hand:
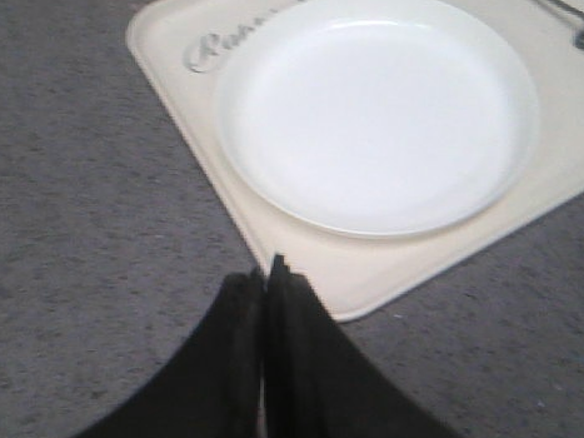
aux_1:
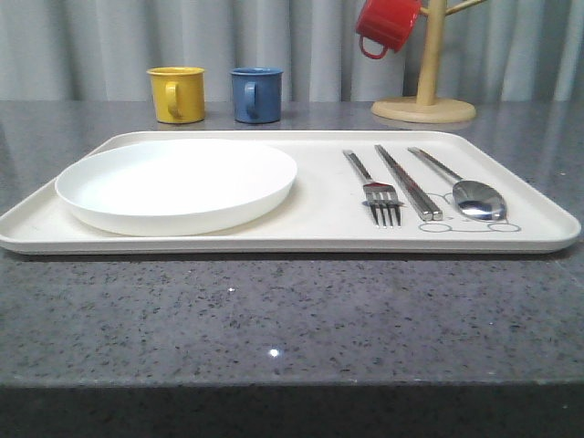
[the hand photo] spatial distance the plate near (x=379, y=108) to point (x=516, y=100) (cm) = 8
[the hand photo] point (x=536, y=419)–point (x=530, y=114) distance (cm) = 16
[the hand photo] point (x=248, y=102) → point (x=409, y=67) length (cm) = 11
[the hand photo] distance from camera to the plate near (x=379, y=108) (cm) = 38
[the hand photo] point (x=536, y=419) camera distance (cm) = 28
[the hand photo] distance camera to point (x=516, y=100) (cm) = 36
